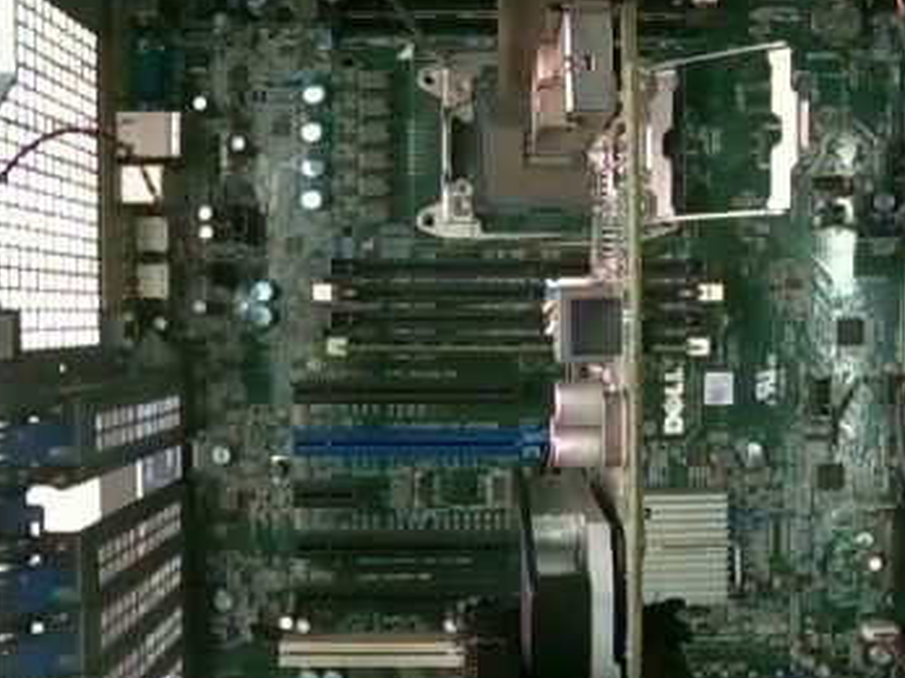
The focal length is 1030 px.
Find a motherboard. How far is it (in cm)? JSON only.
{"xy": [376, 293], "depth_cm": 40.3}
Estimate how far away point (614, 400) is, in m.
0.144
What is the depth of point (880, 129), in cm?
40.8
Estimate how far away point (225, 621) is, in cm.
40.8
